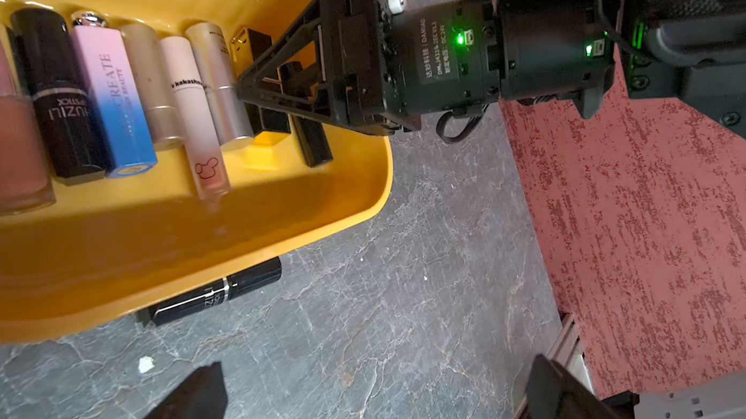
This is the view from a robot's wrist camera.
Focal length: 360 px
measured fingertip distance to the shallow orange-yellow plastic storage box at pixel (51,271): 0.158 m.
